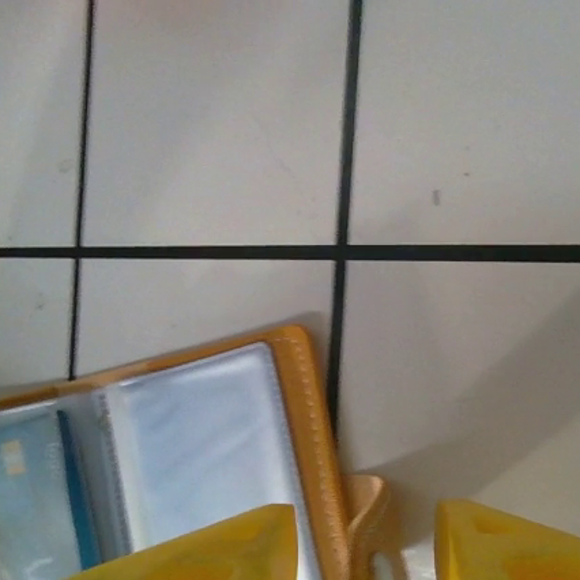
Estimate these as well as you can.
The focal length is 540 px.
How distant is the wallet @ (67, 477) from the gripper fingertips? (Unit: centimeters) The wallet @ (67, 477) lies roughly 11.7 centimeters from the fingertips.
